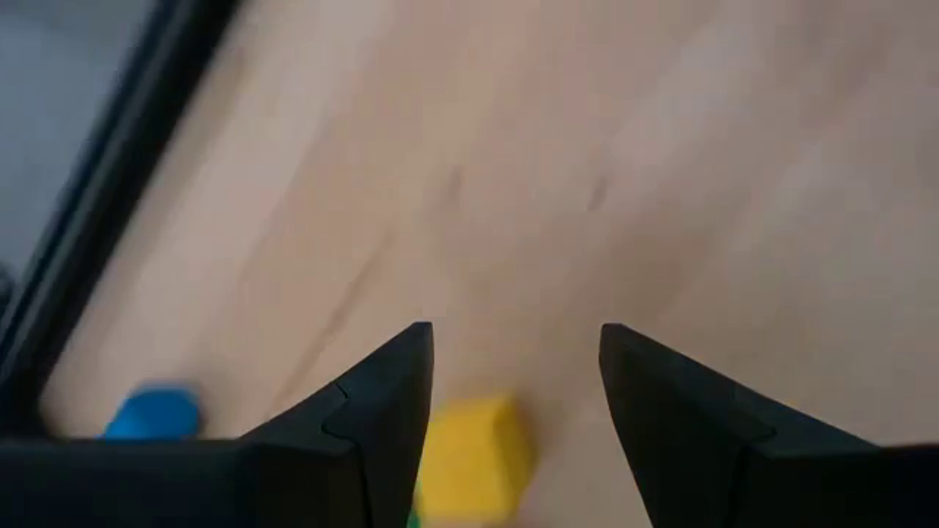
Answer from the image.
Prompt: If the blue block seen at column 154, row 414 tows the yellow block seen at column 473, row 451 behind it, which way is the pair heading in the image, left or right?
Response: Left.

Prompt: Suppose the yellow block seen at column 473, row 451 gets towed away from the blue block seen at column 154, row 414. Which side of the yellow block seen at column 473, row 451 is at the front, right or left?
Response: Right.

